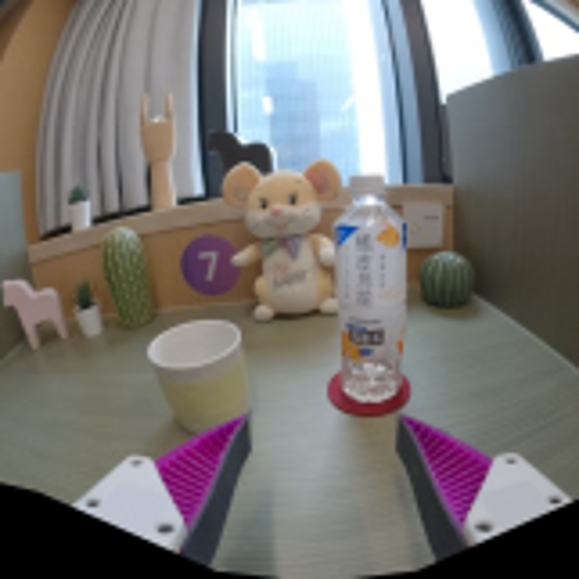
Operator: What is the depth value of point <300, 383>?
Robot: ~35.1 cm
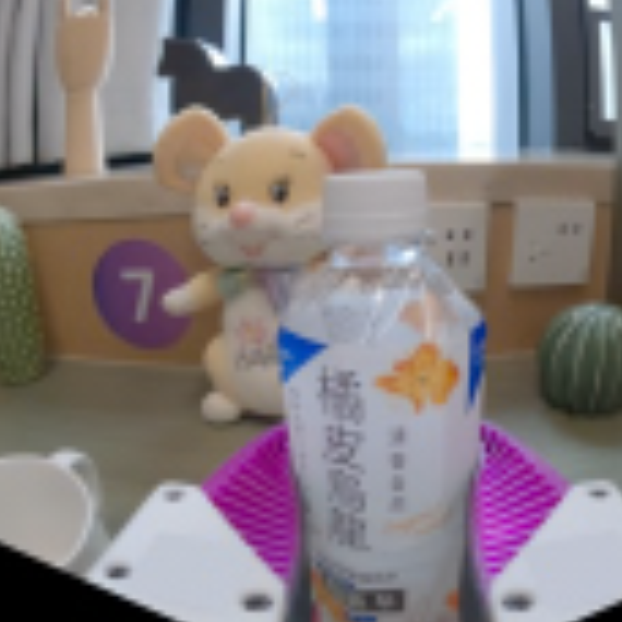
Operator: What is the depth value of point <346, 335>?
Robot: ~10.3 cm
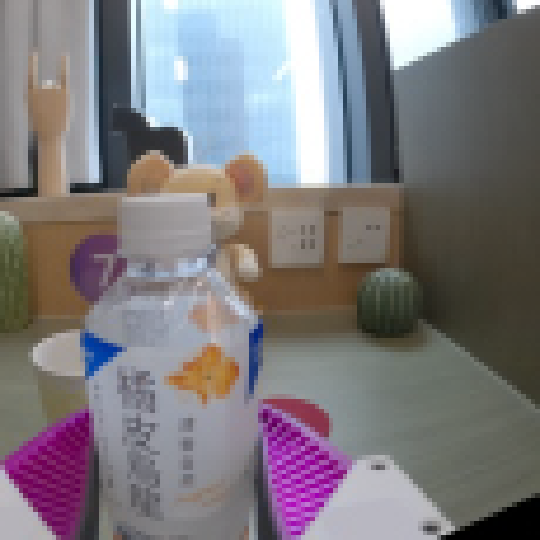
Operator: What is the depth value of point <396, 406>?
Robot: ~39.4 cm
